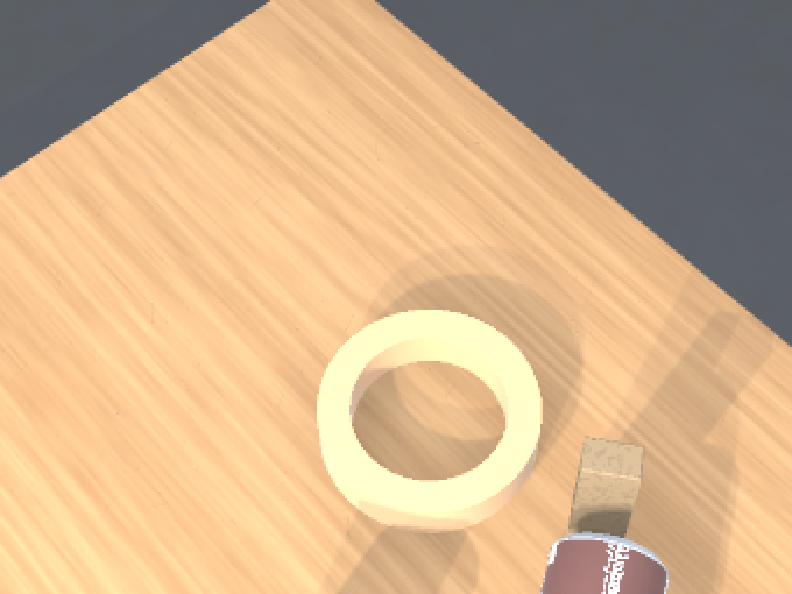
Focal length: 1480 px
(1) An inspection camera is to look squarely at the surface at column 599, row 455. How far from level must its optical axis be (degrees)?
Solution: 90 degrees
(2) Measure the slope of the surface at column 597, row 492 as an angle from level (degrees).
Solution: 90 degrees
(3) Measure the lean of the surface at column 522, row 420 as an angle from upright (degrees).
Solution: 90 degrees
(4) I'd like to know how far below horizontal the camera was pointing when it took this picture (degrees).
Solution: 59 degrees
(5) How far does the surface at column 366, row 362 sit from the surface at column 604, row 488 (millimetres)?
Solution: 138 millimeters
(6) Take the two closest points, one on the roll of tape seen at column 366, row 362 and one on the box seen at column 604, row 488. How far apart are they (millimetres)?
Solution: 24 millimeters
